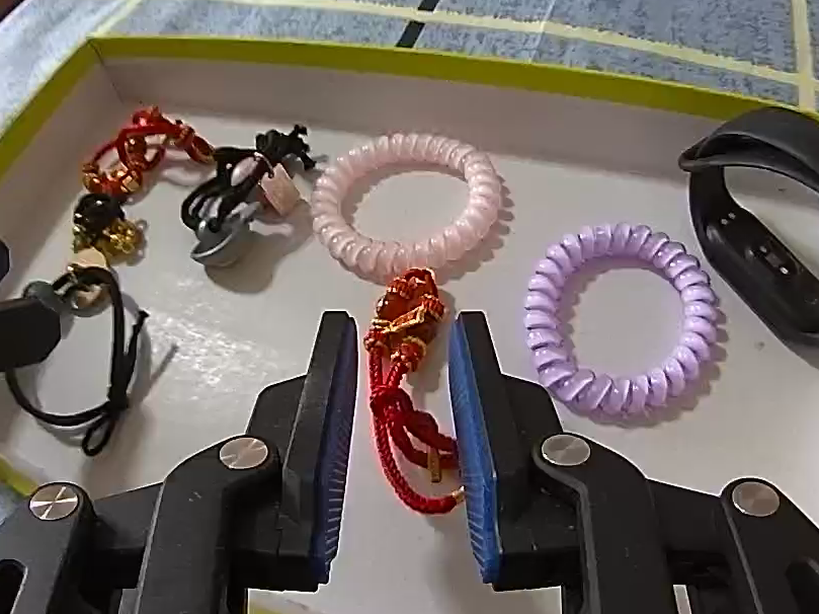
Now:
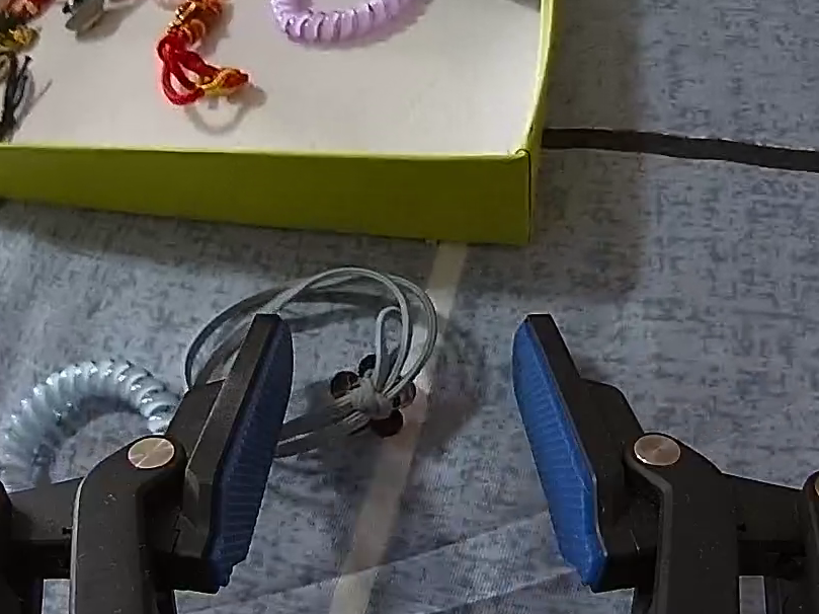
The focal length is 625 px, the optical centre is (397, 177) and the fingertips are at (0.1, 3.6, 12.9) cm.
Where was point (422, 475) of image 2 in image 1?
out of view
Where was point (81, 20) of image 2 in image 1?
[217, 253]
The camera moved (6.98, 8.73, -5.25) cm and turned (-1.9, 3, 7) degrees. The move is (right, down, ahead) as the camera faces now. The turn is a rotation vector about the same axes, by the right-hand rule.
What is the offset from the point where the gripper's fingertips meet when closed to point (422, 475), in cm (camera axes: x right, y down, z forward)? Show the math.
Same point in image 1: out of view, so can't triangulate
Depth by eye ≈ 11.4 cm
Right of the camera ≈ 0.5 cm
Down from the camera ≈ 5.9 cm
Offset = (right, down, depth) - fingertips = (0.5, 5.9, 11.4) - (0.1, 3.6, 12.9) = (0.4, 2.3, -1.5) cm
Between the fingers? no
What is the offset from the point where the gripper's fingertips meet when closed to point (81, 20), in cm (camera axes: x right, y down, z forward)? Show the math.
Same point in image 1: (217, 253)
Lens distortion: too large to triangulate
Depth by eye ≈ 22.5 cm
Right of the camera ≈ -12.9 cm
Down from the camera ≈ -6.4 cm
Offset = (right, down, depth) - fingertips = (-12.9, -6.4, 22.5) - (0.1, 3.6, 12.9) = (-13.0, -10.0, 9.6) cm
Between the fingers? no
